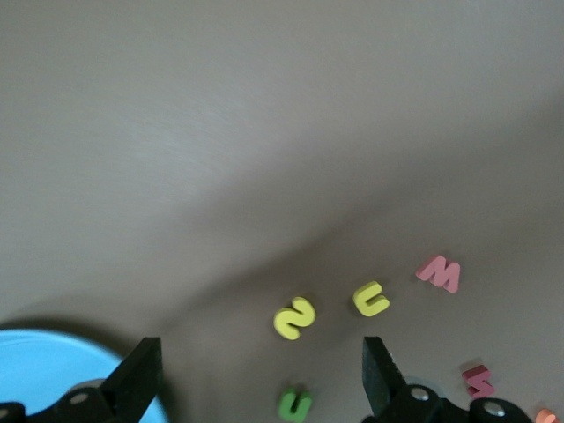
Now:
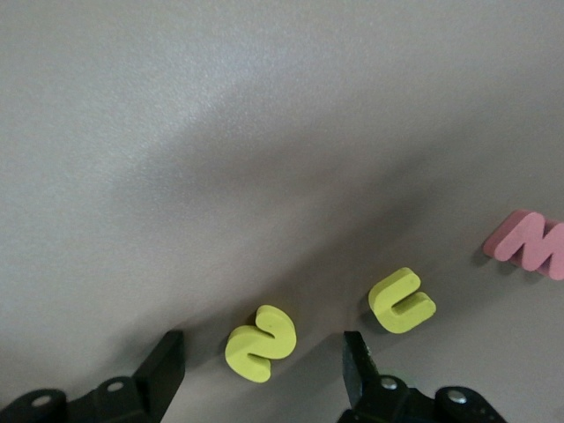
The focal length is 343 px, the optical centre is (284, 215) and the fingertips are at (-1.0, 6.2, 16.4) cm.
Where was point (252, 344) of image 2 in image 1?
[290, 317]
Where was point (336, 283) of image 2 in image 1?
[336, 286]
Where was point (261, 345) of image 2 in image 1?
[295, 318]
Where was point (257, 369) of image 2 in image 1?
[291, 331]
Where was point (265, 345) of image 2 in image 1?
[297, 318]
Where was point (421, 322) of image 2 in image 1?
[381, 311]
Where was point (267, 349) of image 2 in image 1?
[298, 320]
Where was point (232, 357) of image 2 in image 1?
[278, 324]
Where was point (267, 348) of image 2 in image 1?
[298, 320]
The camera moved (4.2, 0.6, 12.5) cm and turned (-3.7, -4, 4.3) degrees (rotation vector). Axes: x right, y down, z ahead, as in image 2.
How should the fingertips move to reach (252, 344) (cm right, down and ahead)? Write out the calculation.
Match in image 1: (290, 317)
Lens distortion: small
Corrected for the turn = (290, 317) rotated by (3.7, 4, -4.3) degrees = (320, 292)
Disparity in x = 320 - 252 = 68 px
Pixels from centre = 320 - 284 = 36 px
Depth = (focal length · move right - pixels from centre · move ahead) / disparity = (343 · 4.2 - 36 · 12.5) / 68 = (1440.6 - 450) / 68 = 990.6 / 68 = 14.6 cm
Right of the camera = (x - centre x) · depth / focal length = (252 - 284) · 14.6 / 343 = -1.4 cm
Down from the camera = (y - centre y) · depth / focal length = (344 - 215) · 14.6 / 343 = 5.5 cm
Offset = (right, down, depth) - fingertips = (-1.4, 5.5, 14.6) - (-1.0, 6.2, 16.4) = (-0.4, -0.7, -1.8) cm
Between the fingers? yes
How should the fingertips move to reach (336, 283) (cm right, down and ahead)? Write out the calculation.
Match in image 1: (336, 286)
Lens distortion: small
Corrected for the turn = (336, 286) rotated by (3.7, 4, -4.3) degrees = (364, 259)
Disparity in x = 364 - 336 = 28 px
Pixels from centre = 364 - 284 = 80 px
Depth = (focal length · move right - pixels from centre · move ahead) / disparity = (343 · 4.2 - 80 · 12.5) / 28 = (1440.6 - 1000) / 28 = 440.6 / 28 = 15.7 cm
Right of the camera = (x - centre x) · depth / focal length = (336 - 284) · 15.7 / 343 = 2.4 cm
Down from the camera = (y - centre y) · depth / focal length = (283 - 215) · 15.7 / 343 = 3.1 cm
Offset = (right, down, depth) - fingertips = (2.4, 3.1, 15.7) - (-1.0, 6.2, 16.4) = (3.4, -3.1, -0.7) cm
Between the fingers? no
